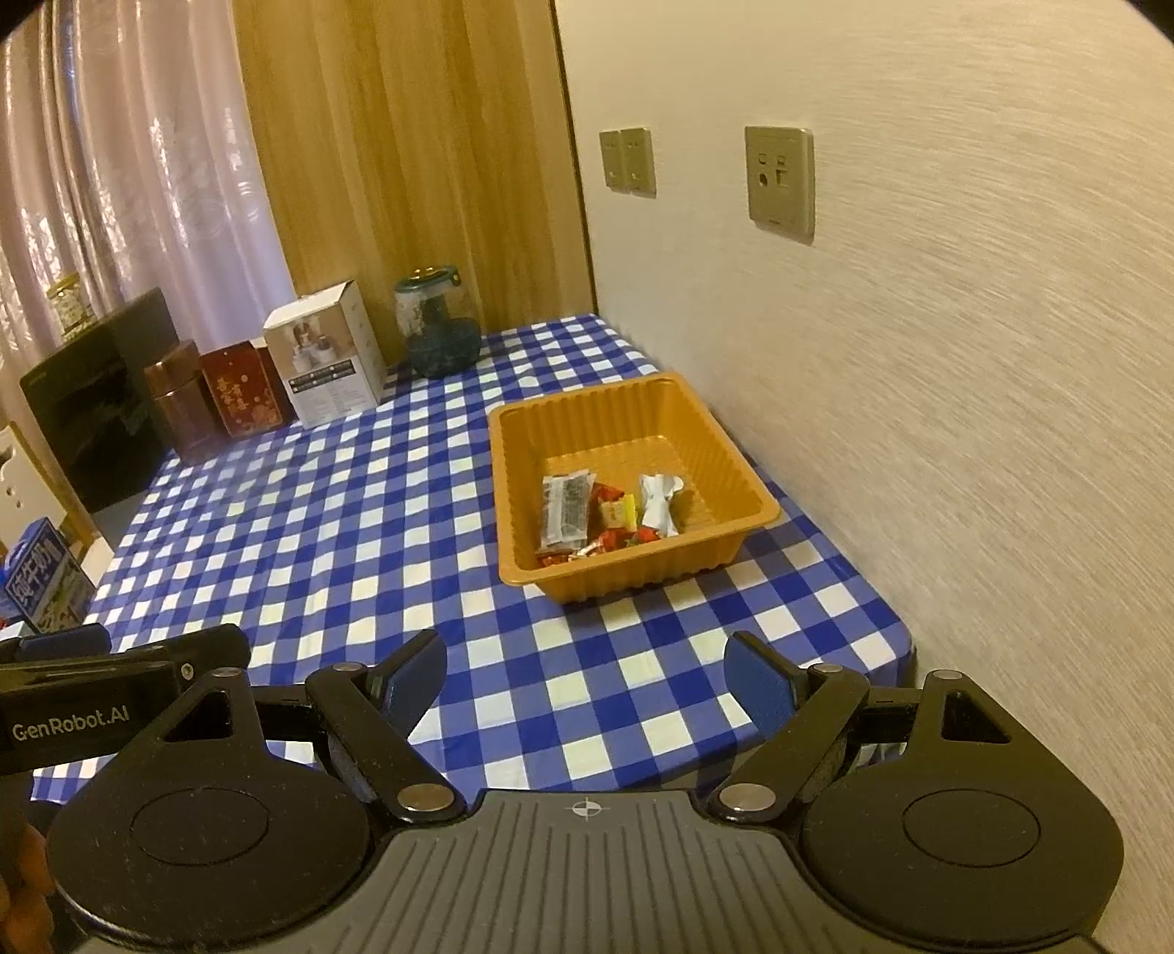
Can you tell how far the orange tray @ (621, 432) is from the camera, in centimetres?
Roughly 62 centimetres.
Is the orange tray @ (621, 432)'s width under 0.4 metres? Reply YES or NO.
YES.
